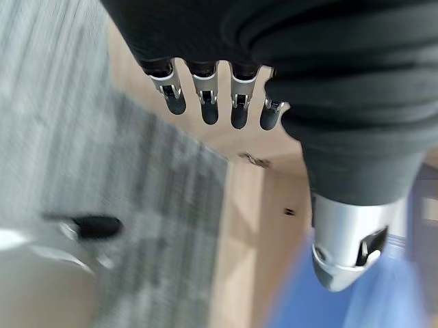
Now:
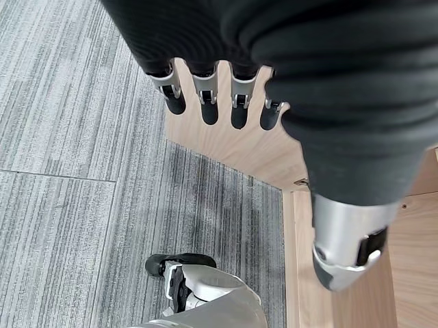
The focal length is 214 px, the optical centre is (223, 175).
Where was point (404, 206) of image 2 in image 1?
hidden
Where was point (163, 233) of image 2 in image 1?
[102, 187]
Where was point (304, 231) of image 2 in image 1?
[242, 199]
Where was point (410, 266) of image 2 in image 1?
hidden
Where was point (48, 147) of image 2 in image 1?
out of view
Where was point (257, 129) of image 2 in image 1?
hidden
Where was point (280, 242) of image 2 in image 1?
[220, 205]
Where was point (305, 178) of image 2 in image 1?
[251, 152]
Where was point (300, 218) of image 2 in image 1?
[241, 187]
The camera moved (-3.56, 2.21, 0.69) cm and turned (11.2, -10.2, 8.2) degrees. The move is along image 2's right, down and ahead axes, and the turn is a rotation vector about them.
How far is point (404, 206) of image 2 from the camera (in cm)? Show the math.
Same point in image 1: hidden, so can't triangulate
Depth ≈ 65.0 cm
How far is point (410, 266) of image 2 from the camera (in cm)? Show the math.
Same point in image 1: hidden, so can't triangulate
Depth ≈ 61.5 cm
